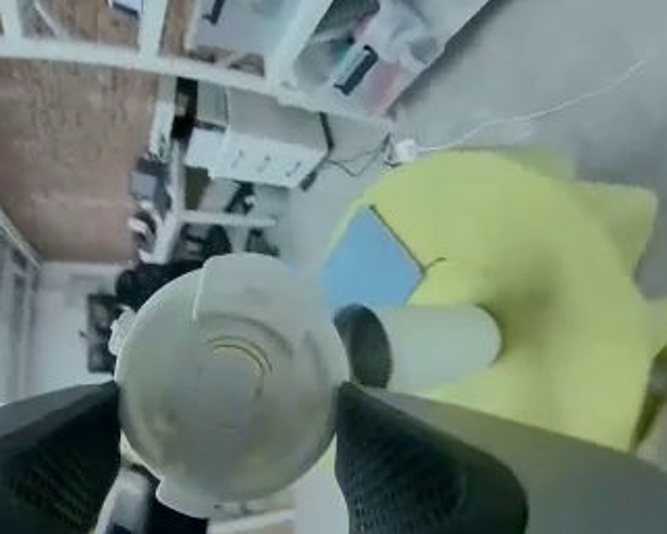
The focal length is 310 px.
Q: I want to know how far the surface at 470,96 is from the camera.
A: about 43.0 inches
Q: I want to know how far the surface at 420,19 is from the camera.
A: about 30.7 inches
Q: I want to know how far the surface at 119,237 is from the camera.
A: about 132.6 inches
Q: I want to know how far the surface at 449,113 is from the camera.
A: about 46.1 inches
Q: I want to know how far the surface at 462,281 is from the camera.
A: about 15.6 inches
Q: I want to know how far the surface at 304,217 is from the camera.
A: about 82.1 inches
